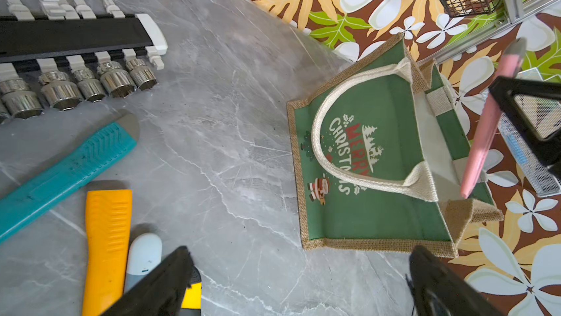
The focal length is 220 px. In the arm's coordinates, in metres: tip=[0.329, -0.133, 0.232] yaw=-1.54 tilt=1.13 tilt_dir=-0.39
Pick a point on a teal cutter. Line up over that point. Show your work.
Teal cutter: pixel (60, 171)
Going straight down, the gripper lands at: (166, 262)
Gap right in the image ≈ -0.108 m
Gap up in the image ≈ 0.068 m
Image right, in the arm's axes = (cos(yaw), sin(yaw)) = (cos(-1.54), sin(-1.54)) = (0.031, -1.000)
Image up, in the arm's axes = (-sin(yaw), cos(yaw)) = (1.000, 0.031)
Move = gap right · image right + gap up · image up = -0.108 · (0.031, -1.000) + 0.068 · (1.000, 0.031) = (0.065, 0.110) m
New position = tip + move = (0.329, -0.133) + (0.065, 0.110) = (0.394, -0.023) m
Length of the move = √(0.065² + 0.110²) = 0.128 m
Lined up to begin with (within 0.02 m)? 0.128 ≥ 0.02, so no
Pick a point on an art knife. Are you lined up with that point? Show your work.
Art knife: pixel (483, 130)
Going straight down, the gripper lands at: (166, 262)
Gap right in the image ≈ 0.188 m
Gap up in the image ≈ 0.104 m
Image right, in the arm's axes = (cos(yaw), sin(yaw)) = (cos(-1.54), sin(-1.54)) = (0.031, -1.000)
Image up, in the arm's axes = (-sin(yaw), cos(yaw)) = (1.000, 0.031)
Move = gap right · image right + gap up · image up = 0.188 · (0.031, -1.000) + 0.104 · (1.000, 0.031) = (0.110, -0.185) m
New position = tip + move = (0.329, -0.133) + (0.110, -0.185) = (0.439, -0.318) m
Length of the move = √(0.110² + (-0.185)²) = 0.215 m
Lined up (within 0.02 m)? 0.215 ≥ 0.02, so no
